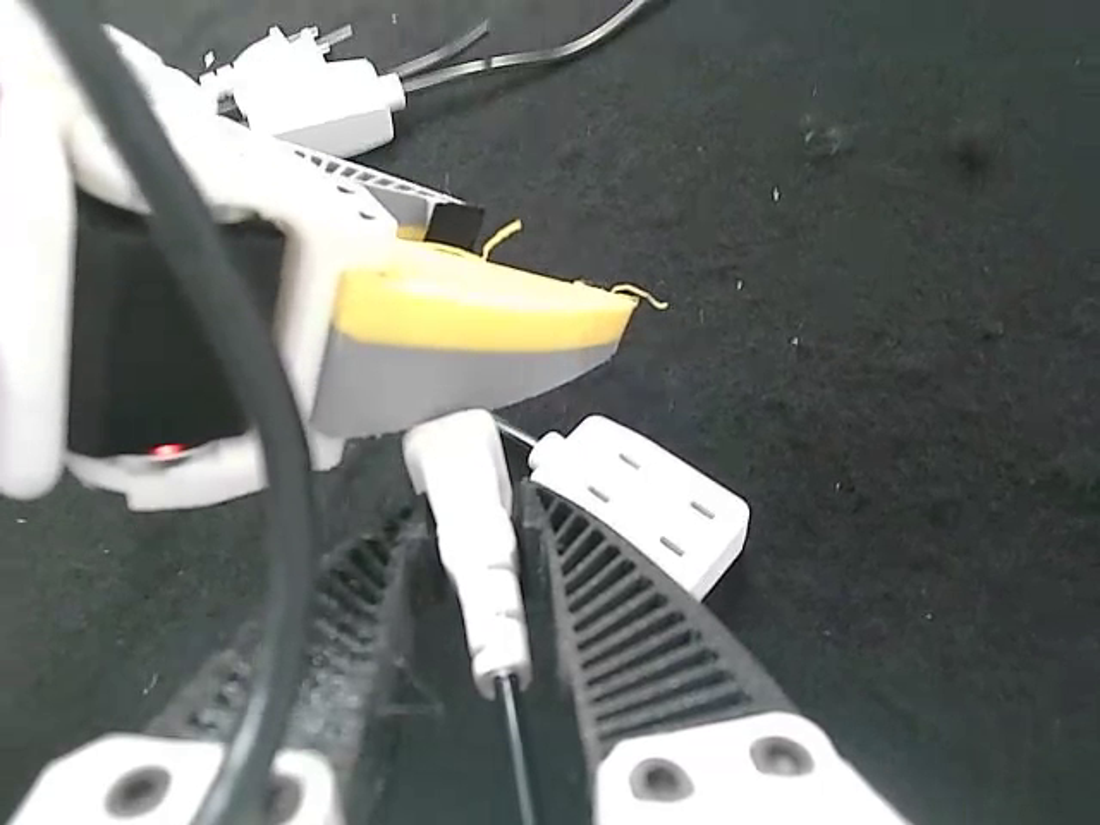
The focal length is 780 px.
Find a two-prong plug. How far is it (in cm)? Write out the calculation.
Location: (478, 569)
Endpoints: (443, 418), (527, 684)
Size in the image = √((527 − 443)² + (684 − 418)²) = 279 px
Real size ≈ 4.1 cm
Distance = focal length × real size / size in the image = 780 × 4.1 / 279 = 11.5 cm
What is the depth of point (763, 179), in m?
0.27
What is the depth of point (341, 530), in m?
0.21
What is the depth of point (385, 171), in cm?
28.9
